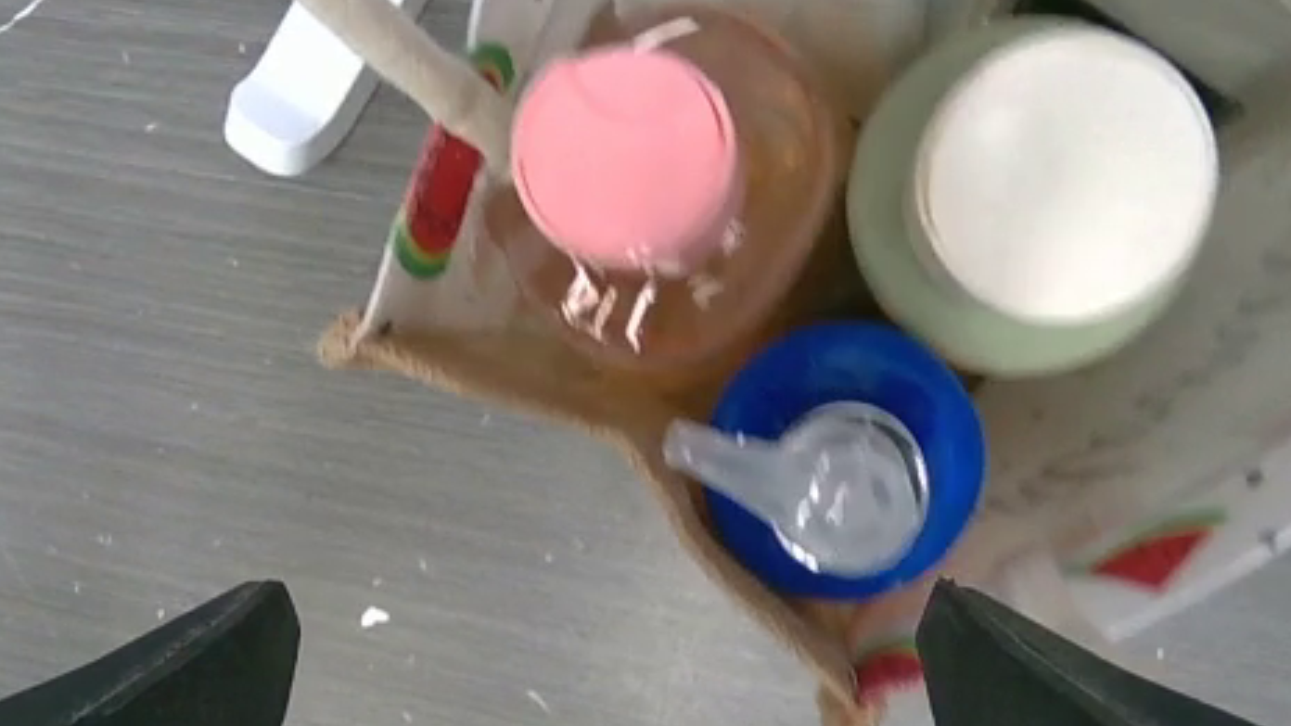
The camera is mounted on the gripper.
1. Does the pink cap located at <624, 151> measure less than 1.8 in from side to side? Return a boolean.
true
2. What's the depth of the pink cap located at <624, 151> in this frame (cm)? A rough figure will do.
15
